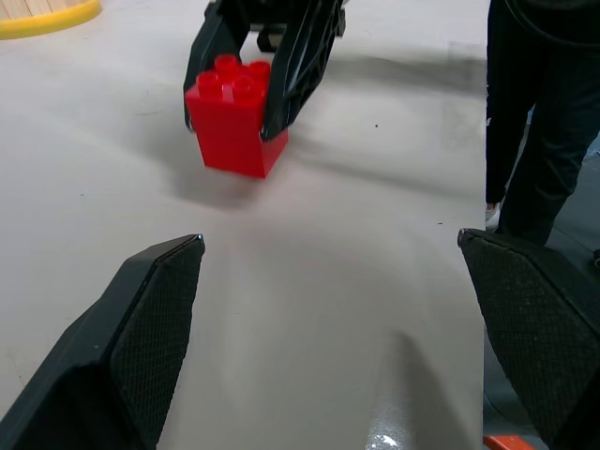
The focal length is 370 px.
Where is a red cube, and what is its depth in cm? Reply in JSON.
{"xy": [226, 100], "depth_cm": 14.0}
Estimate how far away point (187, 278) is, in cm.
9.0
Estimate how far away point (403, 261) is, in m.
0.150
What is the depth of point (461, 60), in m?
0.313
